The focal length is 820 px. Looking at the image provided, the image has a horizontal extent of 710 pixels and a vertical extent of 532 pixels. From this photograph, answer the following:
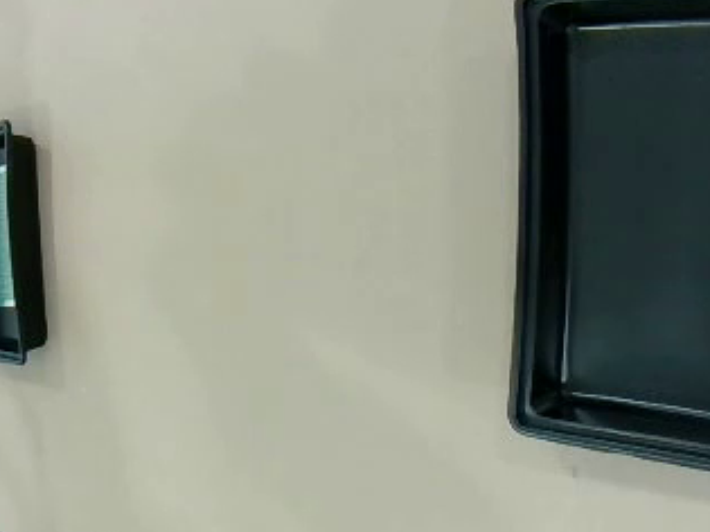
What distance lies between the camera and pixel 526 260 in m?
0.330

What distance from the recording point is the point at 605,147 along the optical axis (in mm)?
334

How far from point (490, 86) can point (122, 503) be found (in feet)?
1.322

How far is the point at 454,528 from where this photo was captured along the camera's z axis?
0.393m

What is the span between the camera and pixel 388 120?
402mm

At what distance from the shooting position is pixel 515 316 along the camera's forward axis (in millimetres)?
368

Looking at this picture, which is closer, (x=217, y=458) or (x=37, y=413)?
(x=217, y=458)

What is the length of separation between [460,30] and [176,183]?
215 mm

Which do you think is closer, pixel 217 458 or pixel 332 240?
pixel 332 240

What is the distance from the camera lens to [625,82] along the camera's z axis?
32.7 cm

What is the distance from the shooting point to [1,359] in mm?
605

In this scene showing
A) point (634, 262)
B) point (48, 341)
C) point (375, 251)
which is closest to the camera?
point (634, 262)

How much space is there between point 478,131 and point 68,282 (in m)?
0.355

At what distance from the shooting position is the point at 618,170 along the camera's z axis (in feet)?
1.088

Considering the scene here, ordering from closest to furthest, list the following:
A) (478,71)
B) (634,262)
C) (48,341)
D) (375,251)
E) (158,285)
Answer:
(634,262) < (478,71) < (375,251) < (158,285) < (48,341)

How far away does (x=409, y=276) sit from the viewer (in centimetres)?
40.2

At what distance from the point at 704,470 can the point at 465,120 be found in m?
0.191

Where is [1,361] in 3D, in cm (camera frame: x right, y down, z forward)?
(-28.6, 7.4, 60.4)

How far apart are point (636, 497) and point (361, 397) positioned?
155mm

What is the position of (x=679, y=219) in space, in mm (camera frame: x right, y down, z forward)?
(135, -21, 317)

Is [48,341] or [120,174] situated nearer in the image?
[120,174]

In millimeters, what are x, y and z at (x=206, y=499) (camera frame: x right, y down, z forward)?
(-98, 153, 508)

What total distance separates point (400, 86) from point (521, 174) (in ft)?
0.321
